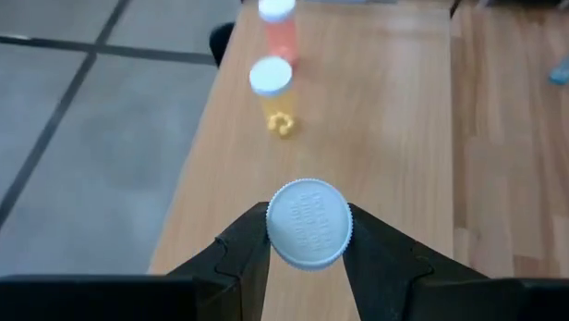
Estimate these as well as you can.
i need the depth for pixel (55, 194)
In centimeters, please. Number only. 133.3
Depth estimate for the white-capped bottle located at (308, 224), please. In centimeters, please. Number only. 8.6
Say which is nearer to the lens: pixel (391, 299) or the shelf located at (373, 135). pixel (391, 299)
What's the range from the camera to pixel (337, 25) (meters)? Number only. 0.275
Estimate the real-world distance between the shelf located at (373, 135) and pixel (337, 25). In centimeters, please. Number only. 11.7
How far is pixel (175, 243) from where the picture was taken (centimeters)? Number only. 20.7
